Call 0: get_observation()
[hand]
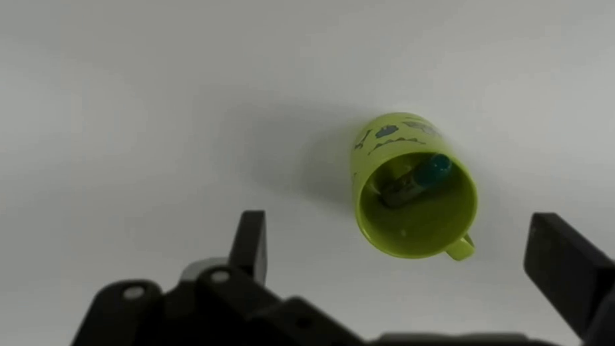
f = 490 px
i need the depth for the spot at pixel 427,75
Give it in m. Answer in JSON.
{"value_m": 0.394}
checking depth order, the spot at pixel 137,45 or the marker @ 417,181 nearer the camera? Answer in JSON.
{"value": "marker @ 417,181"}
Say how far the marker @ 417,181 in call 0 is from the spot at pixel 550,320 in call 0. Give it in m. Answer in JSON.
{"value_m": 0.256}
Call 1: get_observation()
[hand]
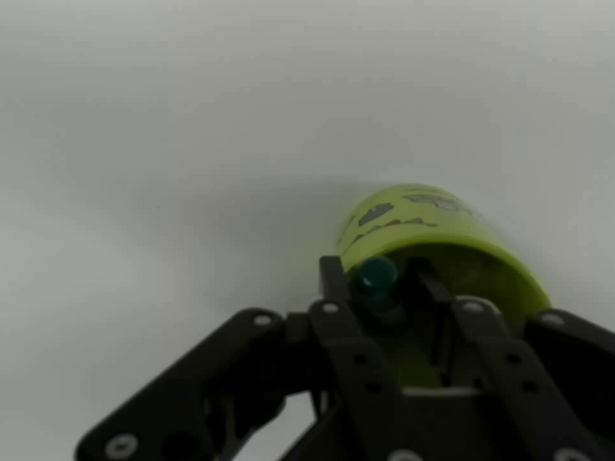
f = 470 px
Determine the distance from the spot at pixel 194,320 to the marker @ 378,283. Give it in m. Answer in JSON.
{"value_m": 0.158}
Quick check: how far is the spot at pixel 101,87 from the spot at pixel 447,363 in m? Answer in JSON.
{"value_m": 0.224}
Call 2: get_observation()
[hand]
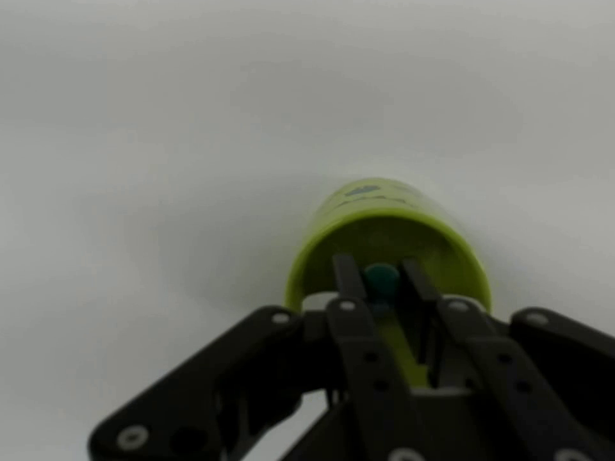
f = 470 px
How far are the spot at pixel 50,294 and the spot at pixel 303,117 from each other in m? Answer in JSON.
{"value_m": 0.210}
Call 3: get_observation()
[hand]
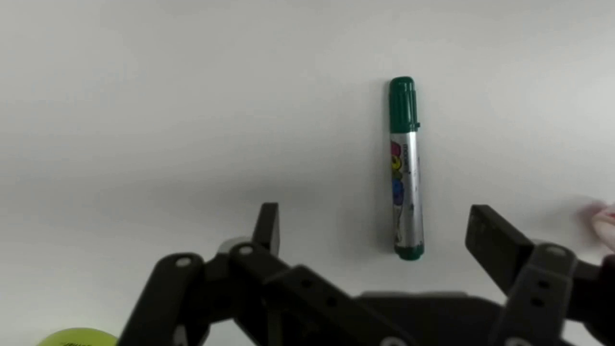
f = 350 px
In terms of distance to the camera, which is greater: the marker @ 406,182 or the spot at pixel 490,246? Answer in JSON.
{"value": "marker @ 406,182"}
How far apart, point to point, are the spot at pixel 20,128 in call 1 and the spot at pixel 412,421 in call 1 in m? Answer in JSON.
{"value_m": 0.276}
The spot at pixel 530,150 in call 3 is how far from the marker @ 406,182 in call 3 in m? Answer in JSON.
{"value_m": 0.086}
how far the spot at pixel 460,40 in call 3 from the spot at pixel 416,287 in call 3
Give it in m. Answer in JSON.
{"value_m": 0.166}
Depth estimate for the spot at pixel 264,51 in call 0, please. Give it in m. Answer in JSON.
{"value_m": 0.393}
